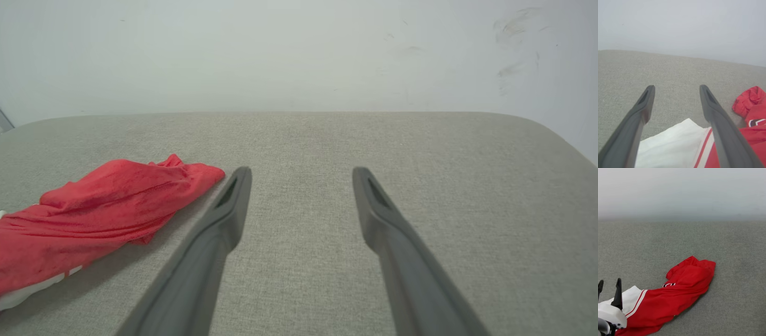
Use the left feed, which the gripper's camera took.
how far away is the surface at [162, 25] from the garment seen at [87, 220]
51.3 centimetres
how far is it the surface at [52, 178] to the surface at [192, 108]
37.8 centimetres
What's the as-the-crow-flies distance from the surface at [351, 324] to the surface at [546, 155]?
34.7 centimetres
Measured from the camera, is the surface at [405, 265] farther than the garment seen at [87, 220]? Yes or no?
No
